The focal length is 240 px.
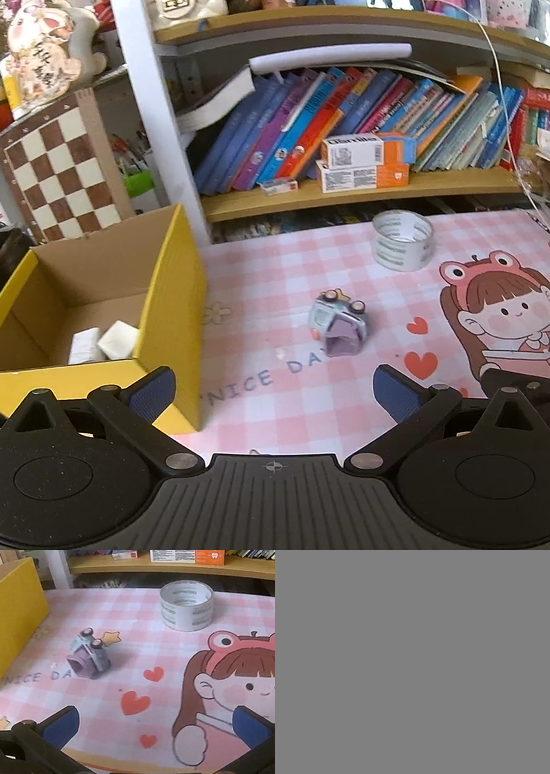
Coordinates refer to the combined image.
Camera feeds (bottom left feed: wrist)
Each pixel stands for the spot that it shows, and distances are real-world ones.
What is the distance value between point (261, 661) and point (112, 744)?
0.702 ft

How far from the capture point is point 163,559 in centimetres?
43.7

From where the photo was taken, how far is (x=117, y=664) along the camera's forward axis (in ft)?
1.044

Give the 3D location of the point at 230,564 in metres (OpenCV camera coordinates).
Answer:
(0.179, -0.189, 0.412)

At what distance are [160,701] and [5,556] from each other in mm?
397

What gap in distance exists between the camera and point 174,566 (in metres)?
0.429

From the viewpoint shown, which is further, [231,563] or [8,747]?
[231,563]

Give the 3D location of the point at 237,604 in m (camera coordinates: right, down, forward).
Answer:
(0.173, -0.100, 0.381)

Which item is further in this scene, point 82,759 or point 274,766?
point 82,759

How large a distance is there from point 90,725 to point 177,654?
0.146 m

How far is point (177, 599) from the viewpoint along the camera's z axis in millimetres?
386

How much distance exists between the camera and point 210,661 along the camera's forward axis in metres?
0.299

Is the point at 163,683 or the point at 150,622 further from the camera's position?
the point at 150,622

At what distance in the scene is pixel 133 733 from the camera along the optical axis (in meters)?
0.244

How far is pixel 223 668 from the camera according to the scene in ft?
0.943

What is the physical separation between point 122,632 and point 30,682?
0.515 ft

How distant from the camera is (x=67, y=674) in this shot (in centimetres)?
31.7
